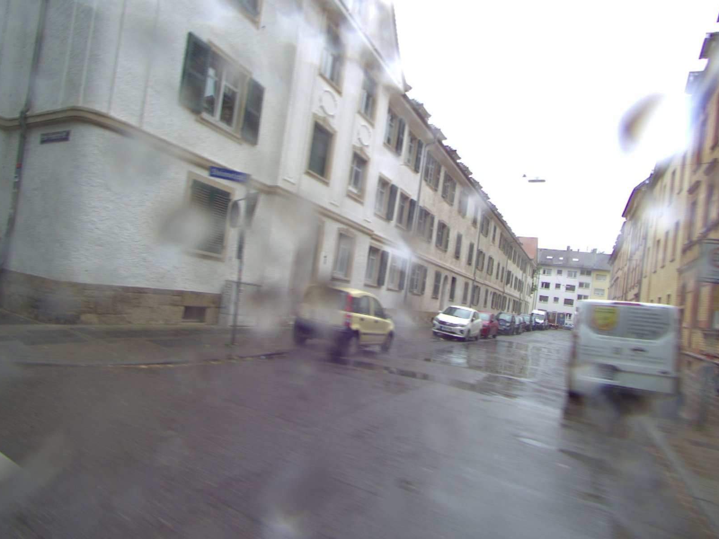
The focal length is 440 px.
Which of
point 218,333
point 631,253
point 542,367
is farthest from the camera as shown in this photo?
point 631,253

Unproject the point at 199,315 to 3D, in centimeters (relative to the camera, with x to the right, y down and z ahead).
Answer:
(-394, 109, 1100)

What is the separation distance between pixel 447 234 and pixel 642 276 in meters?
14.2

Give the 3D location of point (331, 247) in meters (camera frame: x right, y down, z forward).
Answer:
(-0.98, -0.72, 15.50)

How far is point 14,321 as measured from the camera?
876cm

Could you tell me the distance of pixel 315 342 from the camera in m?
11.0

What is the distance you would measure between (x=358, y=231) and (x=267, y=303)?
18.9 feet

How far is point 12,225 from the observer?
9.19 meters

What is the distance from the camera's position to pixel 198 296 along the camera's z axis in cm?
1069

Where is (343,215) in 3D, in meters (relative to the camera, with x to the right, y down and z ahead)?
(-0.56, -1.84, 15.77)

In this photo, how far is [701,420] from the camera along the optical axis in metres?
7.22

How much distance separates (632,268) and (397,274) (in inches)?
1127

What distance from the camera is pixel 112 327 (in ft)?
27.2

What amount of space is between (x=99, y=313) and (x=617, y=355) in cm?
969

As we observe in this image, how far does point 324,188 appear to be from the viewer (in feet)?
48.0

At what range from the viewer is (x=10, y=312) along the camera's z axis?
8.23 m

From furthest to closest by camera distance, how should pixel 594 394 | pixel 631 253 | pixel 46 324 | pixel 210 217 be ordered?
pixel 631 253 → pixel 210 217 → pixel 594 394 → pixel 46 324

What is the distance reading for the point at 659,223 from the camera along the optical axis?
2628cm

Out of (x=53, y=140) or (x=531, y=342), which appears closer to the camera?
(x=53, y=140)

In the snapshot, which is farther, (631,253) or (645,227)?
(631,253)

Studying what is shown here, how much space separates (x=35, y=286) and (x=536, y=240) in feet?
234

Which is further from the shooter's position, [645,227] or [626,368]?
[645,227]

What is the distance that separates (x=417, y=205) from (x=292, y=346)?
49.7 feet
